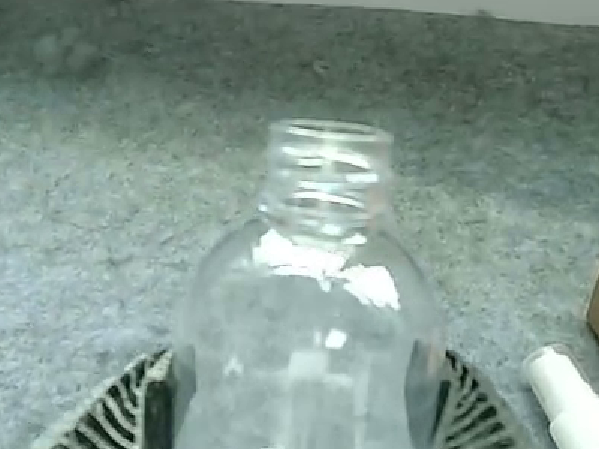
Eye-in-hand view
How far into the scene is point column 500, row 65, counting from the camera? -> Estimated at 15 inches.
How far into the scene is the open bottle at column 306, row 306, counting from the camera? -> Estimated at 5 inches.
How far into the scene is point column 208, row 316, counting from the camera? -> Estimated at 5 inches.
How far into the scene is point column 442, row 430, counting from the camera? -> Estimated at 5 inches.
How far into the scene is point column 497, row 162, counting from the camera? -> Estimated at 13 inches.
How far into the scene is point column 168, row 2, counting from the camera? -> Estimated at 18 inches.
